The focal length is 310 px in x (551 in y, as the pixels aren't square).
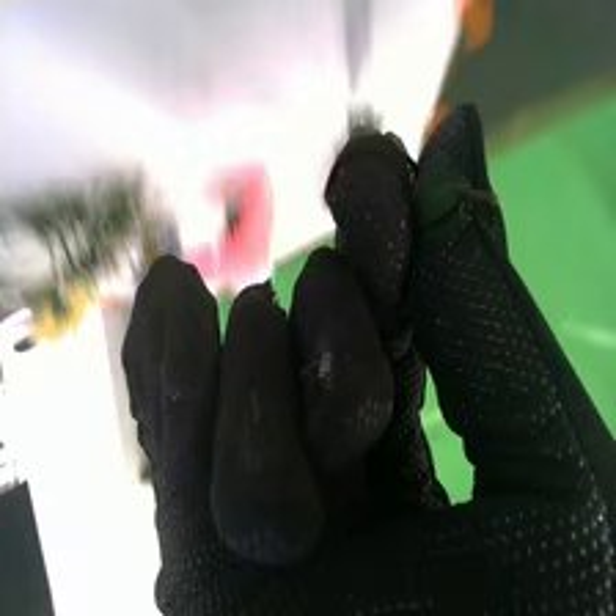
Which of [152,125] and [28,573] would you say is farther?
[28,573]

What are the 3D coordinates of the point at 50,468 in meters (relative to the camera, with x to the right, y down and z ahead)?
(-2.030, 0.716, 2.403)

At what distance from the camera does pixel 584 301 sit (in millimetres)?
1052

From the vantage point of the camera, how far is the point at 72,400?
2494mm

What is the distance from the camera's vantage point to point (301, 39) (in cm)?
13.1

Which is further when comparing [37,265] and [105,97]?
[37,265]

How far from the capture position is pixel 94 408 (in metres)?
2.57

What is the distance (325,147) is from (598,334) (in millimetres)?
1288

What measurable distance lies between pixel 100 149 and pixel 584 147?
1.38 meters

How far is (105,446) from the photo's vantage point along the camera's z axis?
8.480 ft

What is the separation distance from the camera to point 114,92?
0.11 m

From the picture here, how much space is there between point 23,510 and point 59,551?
94.21 inches

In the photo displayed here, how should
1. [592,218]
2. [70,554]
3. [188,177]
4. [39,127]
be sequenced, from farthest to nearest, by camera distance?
1. [70,554]
2. [592,218]
3. [188,177]
4. [39,127]

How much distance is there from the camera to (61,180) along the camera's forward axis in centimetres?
13.4

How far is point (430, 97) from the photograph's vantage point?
0.687 feet

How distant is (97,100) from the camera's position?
112 millimetres

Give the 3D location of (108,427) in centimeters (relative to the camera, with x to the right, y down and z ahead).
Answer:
(-170.9, 57.9, 260.3)

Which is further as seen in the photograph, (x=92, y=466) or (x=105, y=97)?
(x=92, y=466)

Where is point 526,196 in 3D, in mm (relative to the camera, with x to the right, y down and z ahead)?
(750, -214, 1072)

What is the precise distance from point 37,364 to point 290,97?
10.072 ft

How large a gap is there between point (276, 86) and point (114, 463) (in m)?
3.06

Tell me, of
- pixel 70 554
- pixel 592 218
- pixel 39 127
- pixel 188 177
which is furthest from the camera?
pixel 70 554
